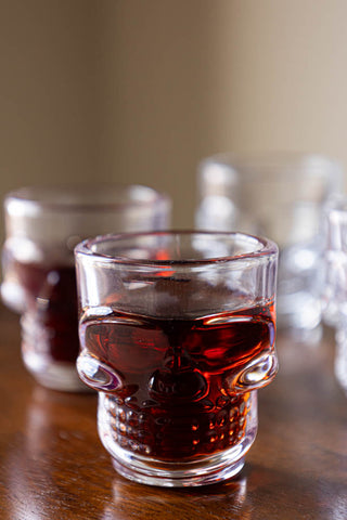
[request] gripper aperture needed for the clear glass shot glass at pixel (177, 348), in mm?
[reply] 47 mm.
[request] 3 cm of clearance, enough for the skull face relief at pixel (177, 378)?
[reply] No.
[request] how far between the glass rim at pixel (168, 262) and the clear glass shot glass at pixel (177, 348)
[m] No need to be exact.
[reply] 0.02 m.
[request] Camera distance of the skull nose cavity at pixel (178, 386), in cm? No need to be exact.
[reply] 26 cm.
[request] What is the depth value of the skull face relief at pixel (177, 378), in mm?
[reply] 258 mm.
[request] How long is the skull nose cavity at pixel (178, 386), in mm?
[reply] 14 mm.
